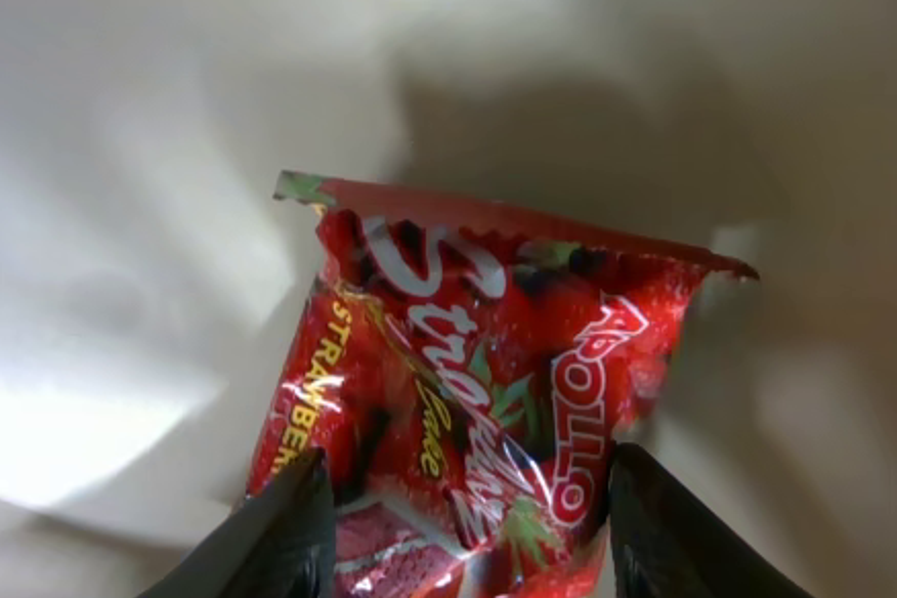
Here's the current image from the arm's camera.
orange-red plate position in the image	No orange-red plate visible
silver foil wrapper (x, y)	No silver foil wrapper in view
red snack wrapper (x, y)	(476, 386)
